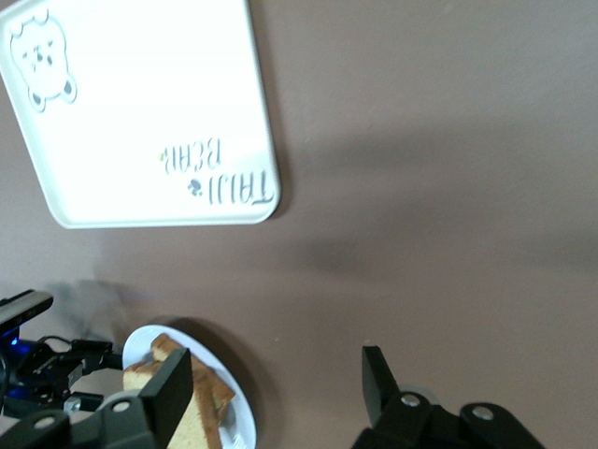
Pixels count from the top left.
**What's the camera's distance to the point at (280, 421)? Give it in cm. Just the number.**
44.1

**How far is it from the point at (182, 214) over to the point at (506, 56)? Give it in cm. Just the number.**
33.1

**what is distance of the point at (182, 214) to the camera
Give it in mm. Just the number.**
404

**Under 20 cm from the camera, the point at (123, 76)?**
no

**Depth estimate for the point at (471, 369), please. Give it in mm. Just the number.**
308

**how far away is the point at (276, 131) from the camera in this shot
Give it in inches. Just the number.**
12.7

